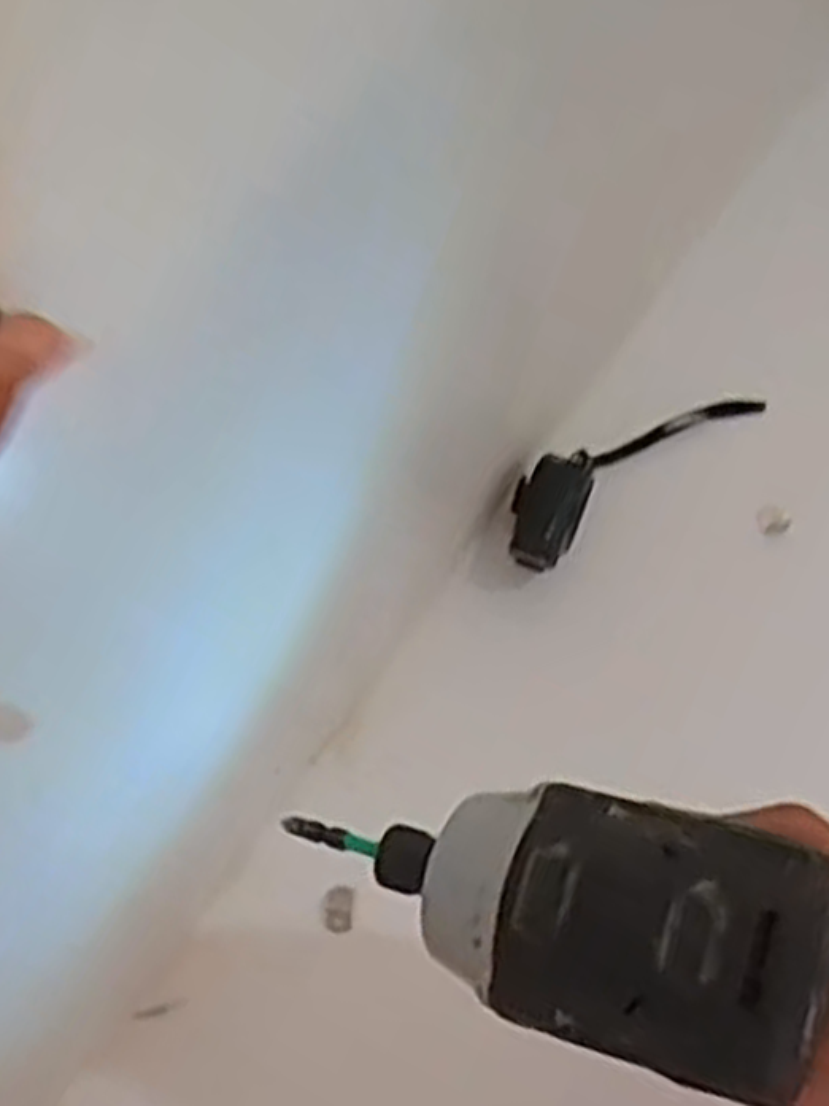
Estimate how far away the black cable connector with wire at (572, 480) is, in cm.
72.8
